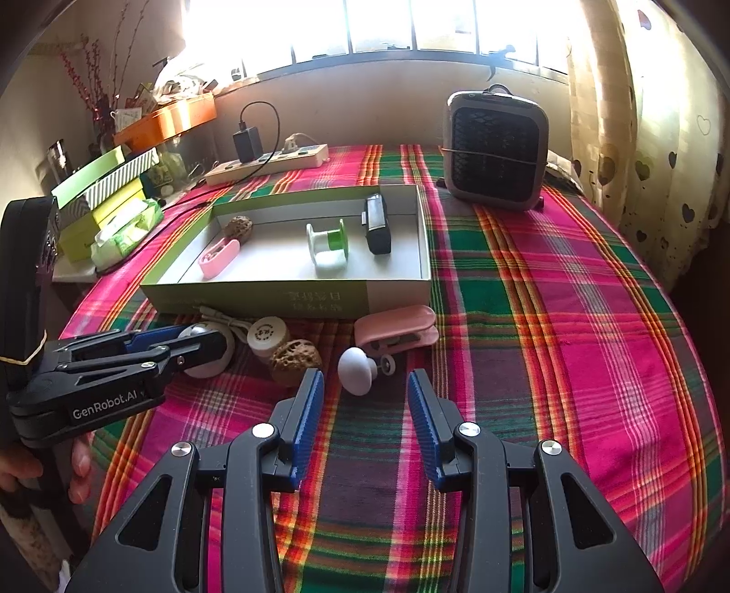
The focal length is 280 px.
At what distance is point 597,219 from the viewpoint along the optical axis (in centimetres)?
27.1

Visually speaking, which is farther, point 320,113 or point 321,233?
point 320,113

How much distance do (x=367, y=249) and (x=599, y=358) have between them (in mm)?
209

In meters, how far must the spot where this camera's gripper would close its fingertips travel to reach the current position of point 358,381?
0.011

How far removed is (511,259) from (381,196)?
13.6 centimetres

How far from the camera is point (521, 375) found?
0.146 metres

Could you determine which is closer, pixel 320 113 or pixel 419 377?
pixel 419 377

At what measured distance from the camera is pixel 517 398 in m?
0.137

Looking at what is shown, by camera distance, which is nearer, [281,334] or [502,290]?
[281,334]

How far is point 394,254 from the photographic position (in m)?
0.234

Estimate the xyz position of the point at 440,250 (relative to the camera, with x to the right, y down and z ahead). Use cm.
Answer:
(6.8, -4.9, 23.7)

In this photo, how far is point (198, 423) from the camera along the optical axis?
14.3 centimetres

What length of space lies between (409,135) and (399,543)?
674 mm

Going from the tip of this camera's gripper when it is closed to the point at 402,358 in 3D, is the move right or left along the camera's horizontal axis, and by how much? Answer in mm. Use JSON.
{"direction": "right", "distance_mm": 23}

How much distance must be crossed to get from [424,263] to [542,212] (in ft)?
0.703

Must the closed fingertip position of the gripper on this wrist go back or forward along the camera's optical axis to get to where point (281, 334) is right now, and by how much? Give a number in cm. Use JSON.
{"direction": "forward", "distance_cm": 3.6}

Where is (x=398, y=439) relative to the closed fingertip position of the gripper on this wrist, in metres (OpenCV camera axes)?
(0.017, 0.031, 0.003)

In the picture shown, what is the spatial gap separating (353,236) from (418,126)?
447mm

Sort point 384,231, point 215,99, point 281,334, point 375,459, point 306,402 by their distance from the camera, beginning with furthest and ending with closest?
point 215,99 > point 384,231 > point 281,334 > point 375,459 > point 306,402

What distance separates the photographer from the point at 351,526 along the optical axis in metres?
0.101

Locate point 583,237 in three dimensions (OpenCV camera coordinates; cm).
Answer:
(25.1, -7.8, 24.0)

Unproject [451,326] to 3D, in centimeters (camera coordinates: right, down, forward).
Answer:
(5.9, 1.3, 17.8)

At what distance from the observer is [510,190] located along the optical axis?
25.6 centimetres

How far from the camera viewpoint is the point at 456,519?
0.322 feet

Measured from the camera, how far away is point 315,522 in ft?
0.339

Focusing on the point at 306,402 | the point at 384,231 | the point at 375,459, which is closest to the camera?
the point at 306,402

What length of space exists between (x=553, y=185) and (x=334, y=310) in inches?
16.46
